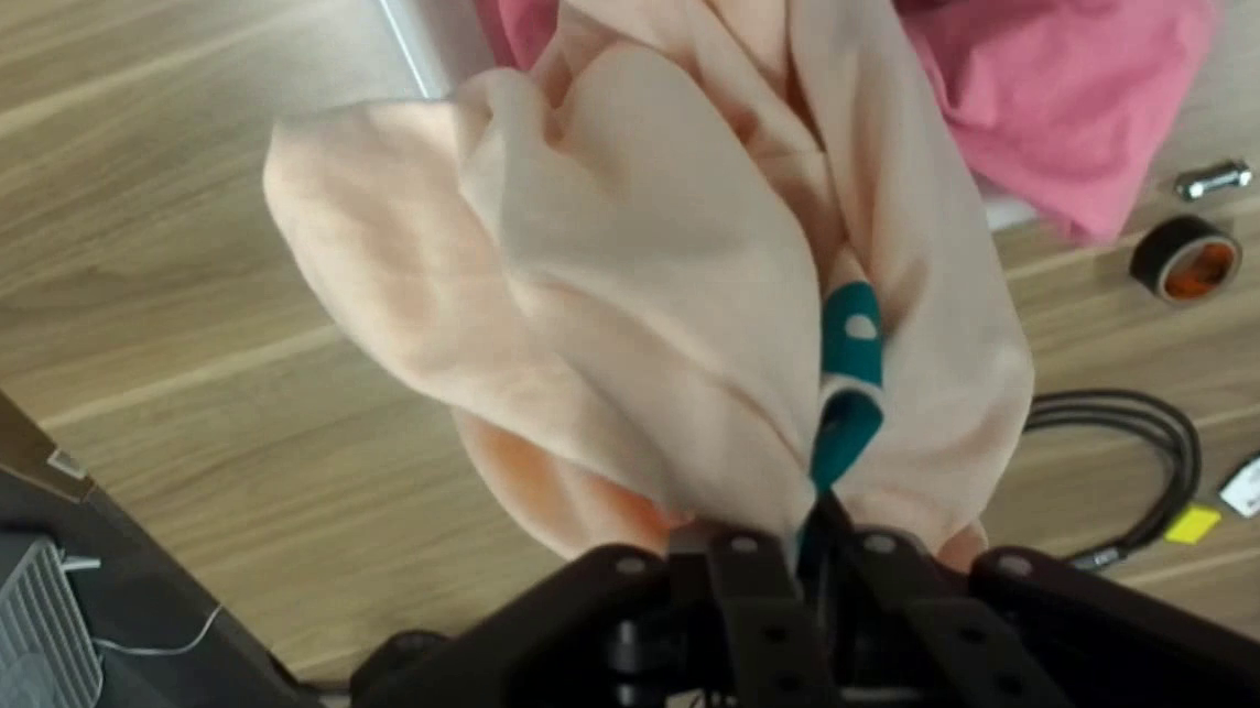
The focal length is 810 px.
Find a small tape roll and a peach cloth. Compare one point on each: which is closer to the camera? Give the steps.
Small tape roll: at (1186, 260), depth: about 46.3 cm
Peach cloth: at (579, 235), depth: about 14.0 cm
Comparison: 14.0 < 46.3
Closer to the camera: peach cloth
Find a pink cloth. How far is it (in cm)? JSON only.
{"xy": [1060, 73], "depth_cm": 31.2}
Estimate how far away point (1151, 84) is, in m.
0.307
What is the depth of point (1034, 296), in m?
0.492
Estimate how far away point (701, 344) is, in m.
0.137
